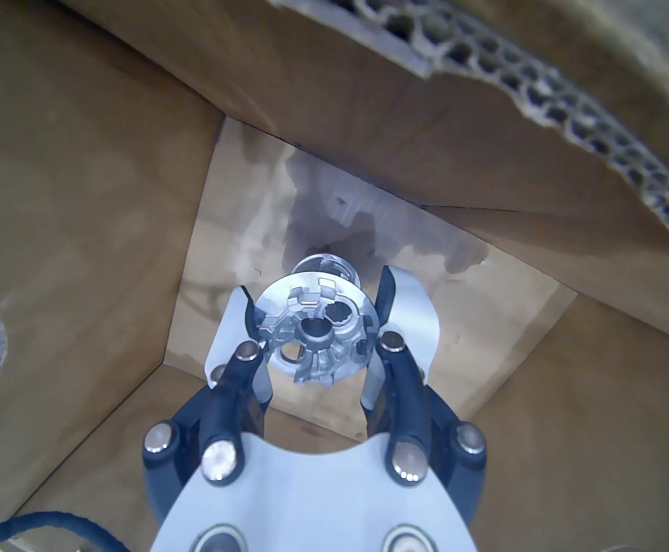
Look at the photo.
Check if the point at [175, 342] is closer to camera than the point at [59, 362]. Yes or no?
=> no
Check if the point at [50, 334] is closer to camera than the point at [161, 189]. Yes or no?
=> yes
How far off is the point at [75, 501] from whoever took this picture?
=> 12.0 cm
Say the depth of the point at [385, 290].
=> 11.2 cm
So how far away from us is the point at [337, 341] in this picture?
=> 11.3 cm
